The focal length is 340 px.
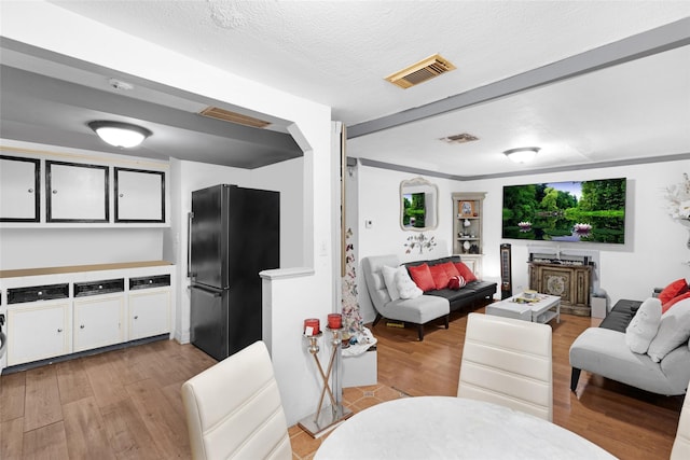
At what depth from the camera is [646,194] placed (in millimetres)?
4773

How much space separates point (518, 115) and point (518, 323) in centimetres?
202

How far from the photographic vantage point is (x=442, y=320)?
4801 mm

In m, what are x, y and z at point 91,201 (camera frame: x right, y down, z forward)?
(-2.86, -0.32, 3.77)

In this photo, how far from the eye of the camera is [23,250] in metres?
3.61

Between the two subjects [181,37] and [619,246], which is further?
[619,246]

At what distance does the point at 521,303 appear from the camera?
14.3 ft

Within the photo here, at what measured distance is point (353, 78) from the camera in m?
2.12

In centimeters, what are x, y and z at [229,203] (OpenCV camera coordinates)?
(-115, -27, 333)

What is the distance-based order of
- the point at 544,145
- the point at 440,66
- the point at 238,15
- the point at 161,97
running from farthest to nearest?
1. the point at 544,145
2. the point at 161,97
3. the point at 440,66
4. the point at 238,15

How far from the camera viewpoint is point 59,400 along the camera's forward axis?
2715 mm

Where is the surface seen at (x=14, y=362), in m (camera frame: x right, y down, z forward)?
(-3.10, 1.24, 3.14)

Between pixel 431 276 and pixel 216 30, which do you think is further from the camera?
pixel 431 276

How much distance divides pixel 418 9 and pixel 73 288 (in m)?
4.02

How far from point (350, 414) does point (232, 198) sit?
2230 millimetres

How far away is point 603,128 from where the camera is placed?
328 cm

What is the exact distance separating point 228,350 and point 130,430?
43.2 inches

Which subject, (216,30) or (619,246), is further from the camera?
(619,246)

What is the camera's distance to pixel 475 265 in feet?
20.7

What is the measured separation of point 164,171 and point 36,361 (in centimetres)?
237

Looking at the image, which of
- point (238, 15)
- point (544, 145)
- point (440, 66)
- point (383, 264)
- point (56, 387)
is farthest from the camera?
point (383, 264)

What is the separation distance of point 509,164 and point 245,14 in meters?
4.84

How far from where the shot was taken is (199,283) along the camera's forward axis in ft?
12.3
